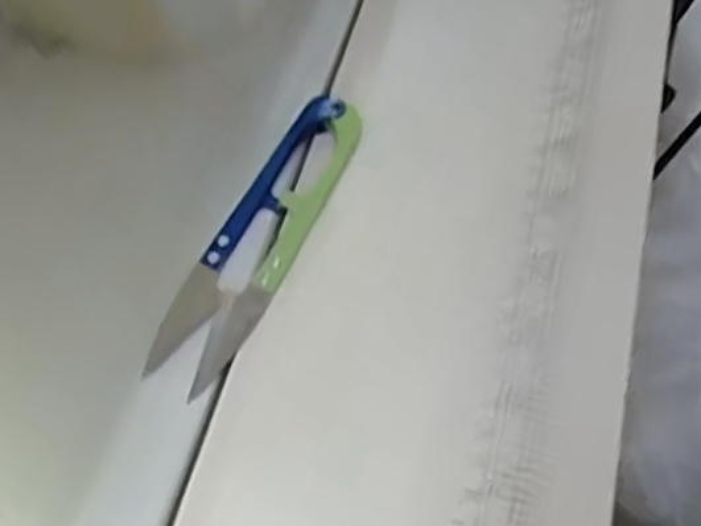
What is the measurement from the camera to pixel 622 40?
14.44 inches

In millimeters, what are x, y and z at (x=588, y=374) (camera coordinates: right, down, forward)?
(74, 35, 280)

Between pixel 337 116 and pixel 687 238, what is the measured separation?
0.29m

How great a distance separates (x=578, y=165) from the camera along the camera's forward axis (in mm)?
321

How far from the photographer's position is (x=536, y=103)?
34.5 cm

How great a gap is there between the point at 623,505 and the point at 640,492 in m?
0.01

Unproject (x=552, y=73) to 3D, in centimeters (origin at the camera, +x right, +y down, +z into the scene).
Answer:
(7.8, -7.3, 34.7)

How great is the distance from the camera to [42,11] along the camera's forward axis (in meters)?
0.34

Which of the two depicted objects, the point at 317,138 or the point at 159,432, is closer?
the point at 159,432

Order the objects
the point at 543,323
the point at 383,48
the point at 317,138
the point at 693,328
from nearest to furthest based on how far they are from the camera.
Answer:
1. the point at 543,323
2. the point at 317,138
3. the point at 383,48
4. the point at 693,328

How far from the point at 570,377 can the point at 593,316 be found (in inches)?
0.87

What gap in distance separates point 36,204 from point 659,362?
33.5cm

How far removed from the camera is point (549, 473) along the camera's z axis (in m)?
0.26

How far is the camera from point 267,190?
31.4cm

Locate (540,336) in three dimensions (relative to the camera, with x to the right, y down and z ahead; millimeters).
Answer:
(61, 24, 290)

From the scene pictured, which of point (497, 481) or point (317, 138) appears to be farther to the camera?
point (317, 138)

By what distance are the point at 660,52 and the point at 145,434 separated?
25.4 cm

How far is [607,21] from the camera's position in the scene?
365 mm

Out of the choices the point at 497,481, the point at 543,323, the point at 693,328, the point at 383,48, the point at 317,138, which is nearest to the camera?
the point at 497,481

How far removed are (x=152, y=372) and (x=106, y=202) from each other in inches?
3.21

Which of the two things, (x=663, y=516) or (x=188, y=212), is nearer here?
(x=188, y=212)

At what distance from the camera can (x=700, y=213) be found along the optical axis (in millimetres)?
520

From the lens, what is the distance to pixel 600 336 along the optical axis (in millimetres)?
284
